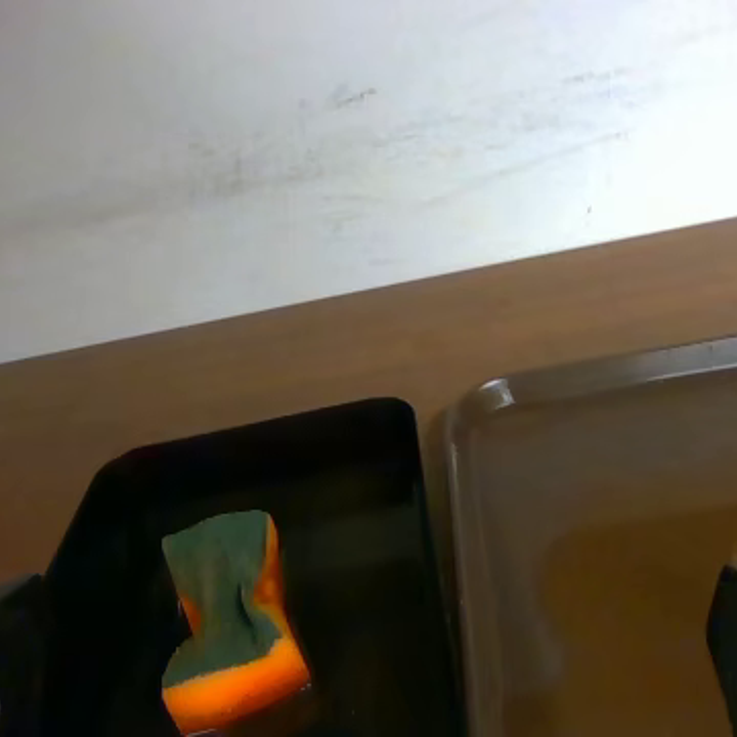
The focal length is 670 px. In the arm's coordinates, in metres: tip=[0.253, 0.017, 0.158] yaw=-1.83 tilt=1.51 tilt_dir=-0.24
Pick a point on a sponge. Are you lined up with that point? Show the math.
Sponge: at (236, 668)
Spot straight below the gripper: below the image
Offset right in the image ≈ -0.089 m
Offset up in the image ≈ 0.099 m
Image right, in the arm's axes = (cos(yaw), sin(yaw)) = (cos(-1.83), sin(-1.83)) = (-0.256, -0.967)
Image up, in the arm's axes = (-sin(yaw), cos(yaw)) = (0.967, -0.256)
Move = offset right * image right + offset up * image up = -0.089 * (-0.256, -0.967) + 0.099 * (0.967, -0.256) = (0.119, 0.061) m
New position = tip + move = (0.253, 0.017) + (0.119, 0.061) = (0.372, 0.078) m
Distance to move = sqrt(0.119^2 + 0.061^2) = 0.134 m
Lined up (within 0.02 m)? 0.134 >= 0.02, so no
